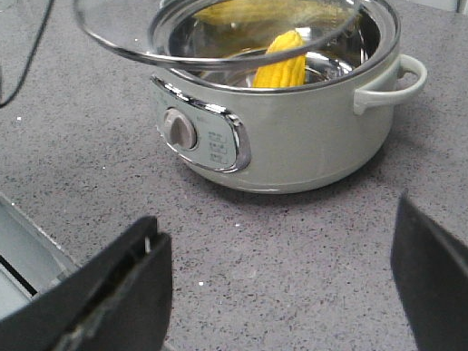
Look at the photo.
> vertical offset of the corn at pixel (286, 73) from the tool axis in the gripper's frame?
down 37mm
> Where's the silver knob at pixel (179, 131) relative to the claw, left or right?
left
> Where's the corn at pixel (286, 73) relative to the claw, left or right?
right
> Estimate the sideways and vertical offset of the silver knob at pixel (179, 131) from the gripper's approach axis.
left 83mm and down 70mm
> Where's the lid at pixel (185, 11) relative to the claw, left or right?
left
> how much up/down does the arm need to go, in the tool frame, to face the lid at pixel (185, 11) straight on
up 16mm
